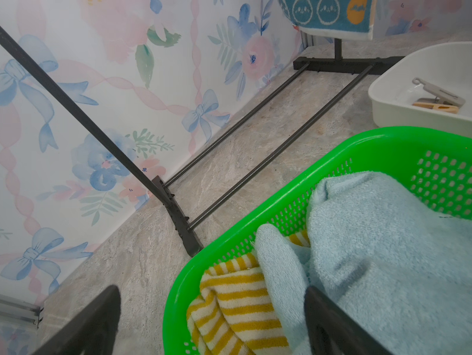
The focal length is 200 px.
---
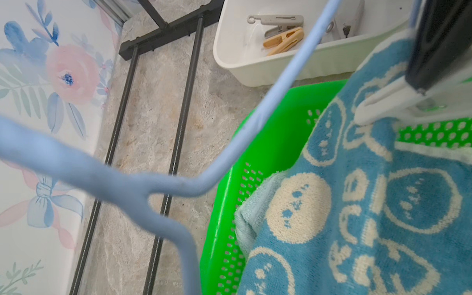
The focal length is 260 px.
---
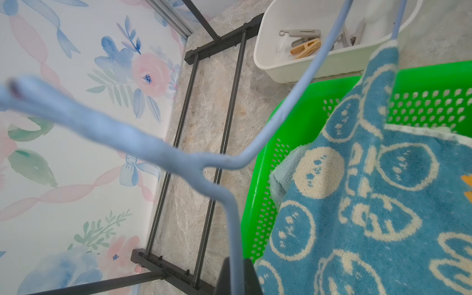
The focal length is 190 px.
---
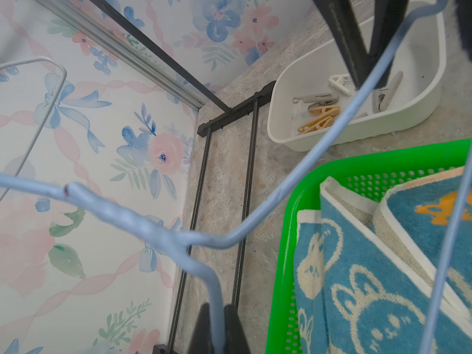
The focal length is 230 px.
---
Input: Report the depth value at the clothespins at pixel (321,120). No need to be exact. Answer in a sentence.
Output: Measured from the camera, the clothespins at pixel (321,120) are 0.42 metres away.
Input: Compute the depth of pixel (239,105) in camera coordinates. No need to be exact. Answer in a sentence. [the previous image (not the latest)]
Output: The z-distance from the camera to pixel (239,105) is 0.46 metres.
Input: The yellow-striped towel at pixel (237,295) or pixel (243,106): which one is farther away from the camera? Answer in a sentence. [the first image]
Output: Looking at the yellow-striped towel at pixel (237,295) and pixel (243,106), the one further back is pixel (243,106).
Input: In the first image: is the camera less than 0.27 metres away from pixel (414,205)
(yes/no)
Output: Yes
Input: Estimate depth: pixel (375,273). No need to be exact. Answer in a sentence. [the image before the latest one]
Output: In camera coordinates, pixel (375,273) has a depth of 0.14 metres.
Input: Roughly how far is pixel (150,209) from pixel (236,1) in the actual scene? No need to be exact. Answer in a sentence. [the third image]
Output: A string stretched from pixel (150,209) to pixel (236,1) would measure 0.65 metres.
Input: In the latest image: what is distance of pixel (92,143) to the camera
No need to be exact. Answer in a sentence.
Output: The distance between the lens and pixel (92,143) is 0.58 metres.
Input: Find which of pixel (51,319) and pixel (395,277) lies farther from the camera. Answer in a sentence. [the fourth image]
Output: Of the pair pixel (51,319) and pixel (395,277), the one farther out is pixel (51,319).
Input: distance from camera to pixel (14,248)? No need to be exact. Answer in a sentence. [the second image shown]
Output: The range from the camera to pixel (14,248) is 0.41 metres.
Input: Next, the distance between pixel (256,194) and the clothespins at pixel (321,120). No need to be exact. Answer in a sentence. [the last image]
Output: The distance from pixel (256,194) to the clothespins at pixel (321,120) is 0.18 metres.
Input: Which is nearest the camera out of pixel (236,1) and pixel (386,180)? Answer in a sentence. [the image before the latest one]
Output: Out of pixel (236,1) and pixel (386,180), closest to the camera is pixel (386,180).
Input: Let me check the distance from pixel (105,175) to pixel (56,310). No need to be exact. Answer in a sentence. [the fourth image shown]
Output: Pixel (105,175) and pixel (56,310) sit about 0.29 metres from each other.
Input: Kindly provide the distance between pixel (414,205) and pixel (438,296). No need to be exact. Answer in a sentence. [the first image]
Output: Going straight from pixel (414,205) to pixel (438,296) covers 0.08 metres.
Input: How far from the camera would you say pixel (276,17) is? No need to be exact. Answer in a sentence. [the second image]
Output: Pixel (276,17) has a depth from the camera of 0.42 metres.
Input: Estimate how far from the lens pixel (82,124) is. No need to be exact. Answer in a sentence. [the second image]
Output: The camera depth at pixel (82,124) is 0.59 metres.
